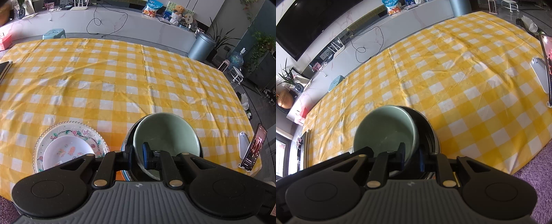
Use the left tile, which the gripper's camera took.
1. What distance separates the green bowl @ x=165, y=136 from the camera?
A. 18.7 cm B. 28.8 cm C. 7.9 cm D. 12.2 cm
A.
2. Which one is more in the foreground, the point at x=86, y=140 or the point at x=215, y=67?
A. the point at x=86, y=140 B. the point at x=215, y=67
A.
3. I want the one farther from the camera, the point at x=77, y=154 or the point at x=237, y=42.
A. the point at x=237, y=42 B. the point at x=77, y=154
A.
4. Check if the point at x=197, y=133 is closer to camera than the point at x=163, y=181.
A. No B. Yes
A.
5. If you measured straight from the point at x=215, y=67 to the green bowl @ x=165, y=136 with a ruler, what would you get?
A. 84.1 cm B. 191.8 cm C. 289.8 cm D. 127.0 cm
B.
6. How far is the point at x=237, y=42 located from the point at x=163, y=181?
A. 87.5 cm B. 150.2 cm C. 51.0 cm D. 257.8 cm
D.
